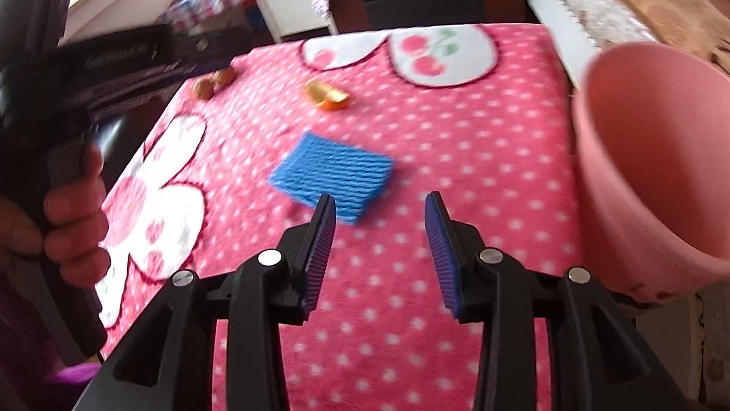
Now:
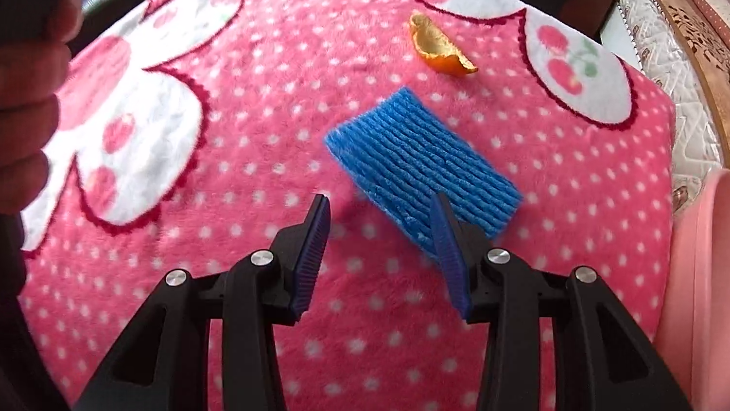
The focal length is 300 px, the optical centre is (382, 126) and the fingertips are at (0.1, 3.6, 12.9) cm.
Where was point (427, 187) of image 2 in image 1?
[328, 179]
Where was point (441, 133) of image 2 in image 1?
[332, 147]
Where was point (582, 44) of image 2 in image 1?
[440, 34]
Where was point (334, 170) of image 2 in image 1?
[280, 193]
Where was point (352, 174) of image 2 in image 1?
[286, 191]
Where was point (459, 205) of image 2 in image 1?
[350, 181]
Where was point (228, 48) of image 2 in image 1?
[206, 154]
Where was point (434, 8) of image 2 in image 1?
[325, 70]
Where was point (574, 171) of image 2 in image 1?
[442, 127]
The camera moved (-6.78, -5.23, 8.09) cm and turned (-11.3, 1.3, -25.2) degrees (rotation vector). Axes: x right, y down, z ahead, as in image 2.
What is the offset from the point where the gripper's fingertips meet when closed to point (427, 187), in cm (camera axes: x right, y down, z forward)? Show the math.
Same point in image 1: (328, 179)
Lens distortion: small
With the camera's turn undone = (328, 179) rotated by (11.3, -1.3, 25.2) degrees = (317, 92)
Shift in x = 317 - 427 = -110 px
Pixels from centre = 317 - 382 = -65 px
Depth = (focal length * move right - pixels from centre * move ahead) / shift = (300 * (-6.78) - (-65) * 8.09) / (-110) = (-2034 - (-525.85)) / (-110) = -1508.15 / (-110) = 13.7 cm
Right of the camera = (x - centre x) * depth / focal length = (427 - 382) * 13.7 / 300 = 2.1 cm
Down from the camera = (y - centre y) * depth / focal length = (187 - 126) * 13.7 / 300 = 2.8 cm
From the fingertips = (right, down, depth) - fingertips = (2.1, 2.8, 13.7) - (0.1, 3.6, 12.9) = (2.0, -0.8, 0.8) cm
Is that point where the fingertips would close? maybe
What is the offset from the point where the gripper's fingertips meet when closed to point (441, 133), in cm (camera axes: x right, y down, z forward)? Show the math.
Same point in image 1: (332, 147)
Lens distortion: small
With the camera's turn undone = (332, 147) rotated by (11.3, -1.3, 25.2) degrees = (333, 64)
Shift in x = 333 - 441 = -108 px
Pixels from centre = 333 - 382 = -49 px
Depth = (focal length * move right - pixels from centre * move ahead) / shift = (300 * (-6.78) - (-49) * 8.09) / (-108) = (-2034 - (-396.41)) / (-108) = -1637.59 / (-108) = 15.2 cm
Right of the camera = (x - centre x) * depth / focal length = (441 - 382) * 15.2 / 300 = 3.0 cm
Down from the camera = (y - centre y) * depth / focal length = (133 - 126) * 15.2 / 300 = 0.4 cm
From the fingertips = (right, down, depth) - fingertips = (3.0, 0.4, 15.2) - (0.1, 3.6, 12.9) = (2.9, -3.2, 2.3) cm
Is that point where the fingertips would close? no
